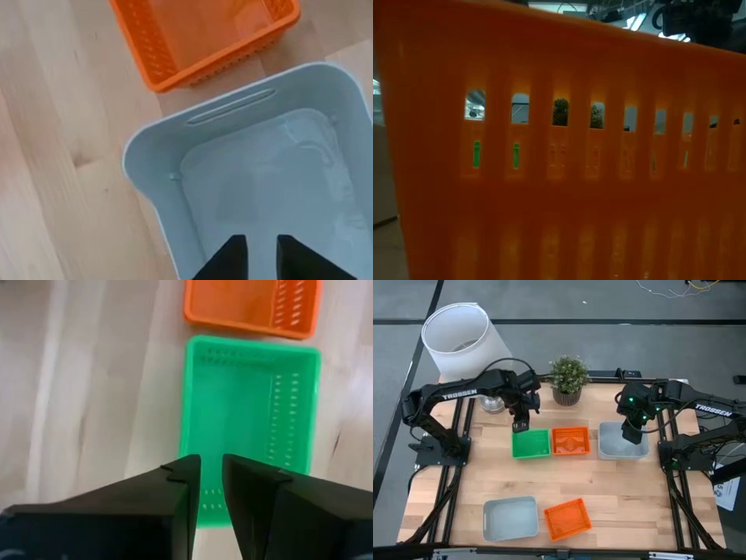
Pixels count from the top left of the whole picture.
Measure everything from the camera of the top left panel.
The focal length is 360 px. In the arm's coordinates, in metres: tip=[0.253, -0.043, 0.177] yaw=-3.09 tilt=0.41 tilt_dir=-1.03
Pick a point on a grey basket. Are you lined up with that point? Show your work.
Grey basket: at (264, 181)
Going straight down, the gripper lands at: (291, 219)
Offset right in the image ≈ -0.021 m
Offset up in the image ≈ 0.029 m
Image right, in the arm's axes = (cos(yaw), sin(yaw)) = (cos(-3.09), sin(-3.09)) = (-0.999, -0.052)
Image up, in the arm's axes = (-sin(yaw), cos(yaw)) = (0.052, -0.999)
Move = offset right * image right + offset up * image up = -0.021 * (-0.999, -0.052) + 0.029 * (0.052, -0.999) = (0.022, -0.028) m
New position = tip + move = (0.253, -0.043) + (0.022, -0.028) = (0.275, -0.071) m
Distance to move = sqrt(0.022^2 + (-0.028)^2) = 0.036 m
Lined up (within 0.02 m)? 0.036 >= 0.02, so no
